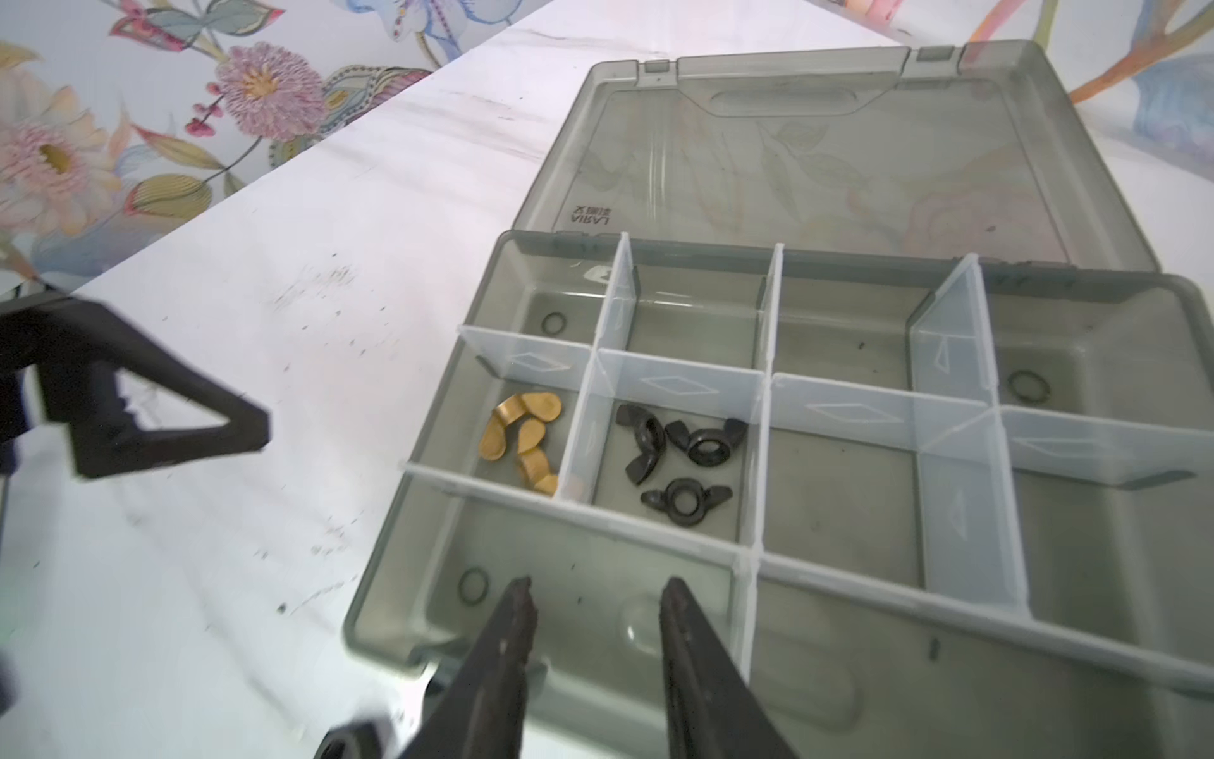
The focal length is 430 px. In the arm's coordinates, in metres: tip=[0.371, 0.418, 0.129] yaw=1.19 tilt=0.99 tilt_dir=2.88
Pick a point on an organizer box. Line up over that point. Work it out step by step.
Organizer box: pixel (387, 577)
Where the gripper would land: (631, 604)
Gap right in the image ≈ -0.101 m
Gap up in the image ≈ 0.010 m
Image right, in the arm's axes = (cos(yaw), sin(yaw)) = (cos(1.19), sin(1.19)) = (0.372, 0.928)
Image up, in the arm's axes = (-sin(yaw), cos(yaw)) = (-0.928, 0.372)
Move = gap right · image right + gap up · image up = -0.101 · (0.372, 0.928) + 0.010 · (-0.928, 0.372) = (-0.047, -0.090) m
Target = tip + move = (0.371, 0.418) + (-0.047, -0.090) = (0.324, 0.328) m
Length of the move = √((-0.047)² + (-0.090)²) = 0.102 m
Already lined up (within 0.02 m)? 0.102 ≥ 0.02, so no
